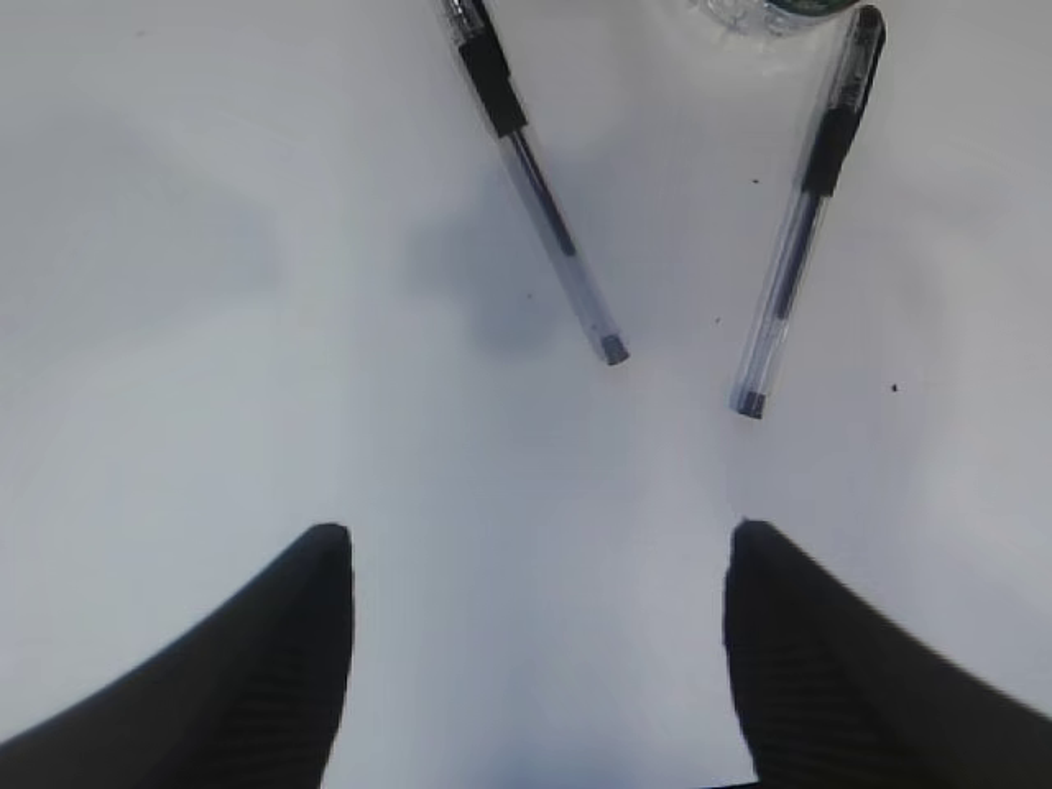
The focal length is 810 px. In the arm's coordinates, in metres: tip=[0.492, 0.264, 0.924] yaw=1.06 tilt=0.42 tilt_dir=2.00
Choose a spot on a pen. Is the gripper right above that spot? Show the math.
Pen: at (867, 33)
Going straight down, the gripper lands at: (421, 449)
Error right in the picture ≈ 0.157 m
Error up in the picture ≈ 0.145 m
Picture right, in the arm's axes = (cos(yaw), sin(yaw)) = (cos(1.06), sin(1.06)) = (0.489, 0.872)
Picture up, in the arm's axes = (-sin(yaw), cos(yaw)) = (-0.872, 0.489)
Move = error right × picture right + error up × picture up = 0.157 × (0.489, 0.872) + 0.145 × (-0.872, 0.489) = (-0.050, 0.208) m
New position = tip + move = (0.492, 0.264) + (-0.050, 0.208) = (0.442, 0.472) m
Length of the move = √((-0.050)² + 0.208²) = 0.214 m
Lined up (within 0.02 m)? 0.214 ≥ 0.02, so no
